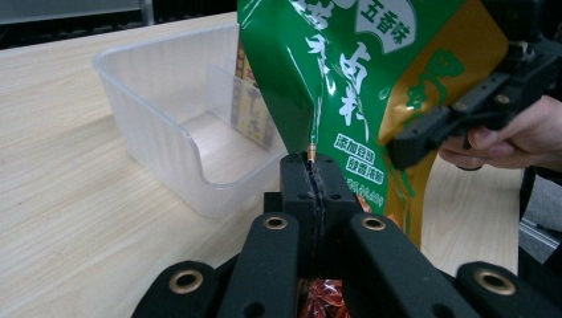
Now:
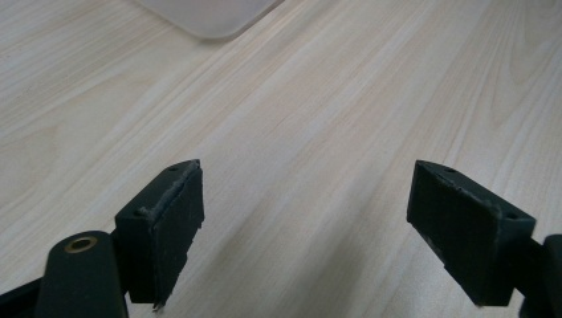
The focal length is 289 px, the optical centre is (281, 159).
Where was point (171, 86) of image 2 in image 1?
[178, 257]
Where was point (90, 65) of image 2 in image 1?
[114, 231]
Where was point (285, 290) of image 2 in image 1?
out of view
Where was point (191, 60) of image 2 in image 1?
[195, 233]
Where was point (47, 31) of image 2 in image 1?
[82, 195]
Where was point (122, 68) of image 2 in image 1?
[140, 236]
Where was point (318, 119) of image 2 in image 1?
hidden
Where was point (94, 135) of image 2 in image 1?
[111, 301]
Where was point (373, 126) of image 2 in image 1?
hidden
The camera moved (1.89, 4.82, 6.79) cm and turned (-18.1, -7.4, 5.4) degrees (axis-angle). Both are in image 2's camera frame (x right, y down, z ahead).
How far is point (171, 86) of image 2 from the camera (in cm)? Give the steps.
In image 1: (178, 257)
Lens distortion: small
Corrected for the turn = (178, 257) rotated by (18.1, 7.4, -5.4) degrees = (228, 167)
Disparity in y = 167 - 86 = 81 px
Pixels from centre = 167 - 159 = 8 px
Depth = (focal length * move down - pixels from centre * move ahead) / disparity = (289 * 4.82 - 8 * 6.79) / 81 = (1392.98 - 54.32) / 81 = 1338.66 / 81 = 16.5 cm
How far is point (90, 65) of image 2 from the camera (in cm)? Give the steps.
In image 1: (114, 231)
Lens distortion: small
Corrected for the turn = (114, 231) rotated by (18.1, 7.4, -5.4) degrees = (168, 149)
Disparity in y = 149 - 65 = 84 px
Pixels from centre = 149 - 159 = -10 px
Depth = (focal length * move down - pixels from centre * move ahead) / disparity = (289 * 4.82 - (-10) * 6.79) / 84 = (1392.98 - (-67.9)) / 84 = 1460.88 / 84 = 17.4 cm
